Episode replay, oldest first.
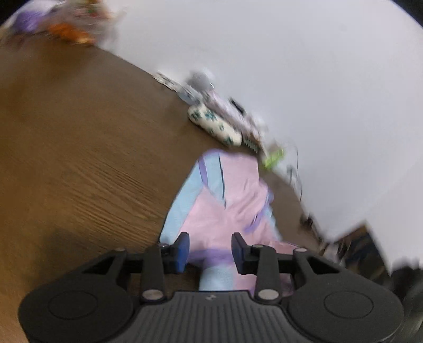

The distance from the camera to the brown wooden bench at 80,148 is 19.2 cm.
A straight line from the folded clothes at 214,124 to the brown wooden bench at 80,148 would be 34.4 cm long.
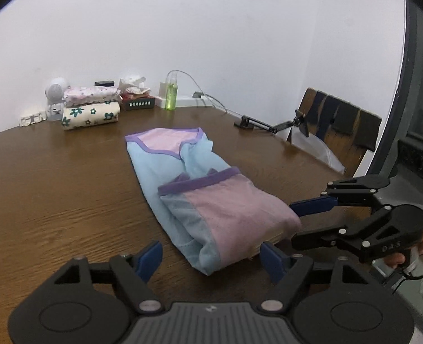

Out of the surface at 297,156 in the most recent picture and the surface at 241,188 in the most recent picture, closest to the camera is the surface at 241,188 in the most recent picture.
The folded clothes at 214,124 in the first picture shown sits 47.2 cm from the camera.
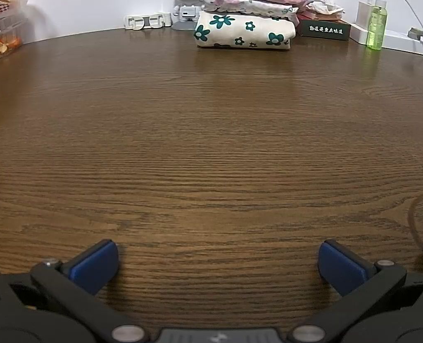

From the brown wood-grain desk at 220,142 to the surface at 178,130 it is 4.0 cm.
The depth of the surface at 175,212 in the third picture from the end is 23.0 cm.
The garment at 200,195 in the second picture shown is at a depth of 21.3 cm.
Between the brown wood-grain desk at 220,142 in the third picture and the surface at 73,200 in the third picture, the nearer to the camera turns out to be the surface at 73,200 in the third picture.
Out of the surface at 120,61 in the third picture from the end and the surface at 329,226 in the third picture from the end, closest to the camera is the surface at 120,61 in the third picture from the end.
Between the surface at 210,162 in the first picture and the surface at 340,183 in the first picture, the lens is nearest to the surface at 210,162 in the first picture.
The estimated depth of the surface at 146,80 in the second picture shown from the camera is 67.0 cm.
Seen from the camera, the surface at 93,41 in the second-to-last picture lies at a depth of 49.2 cm.
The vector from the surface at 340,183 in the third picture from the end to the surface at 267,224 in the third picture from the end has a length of 84.7 cm.
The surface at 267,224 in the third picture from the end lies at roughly 36.2 cm from the camera.
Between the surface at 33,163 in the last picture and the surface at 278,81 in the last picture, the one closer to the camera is the surface at 33,163 in the last picture.
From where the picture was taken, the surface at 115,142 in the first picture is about 24.1 cm away.
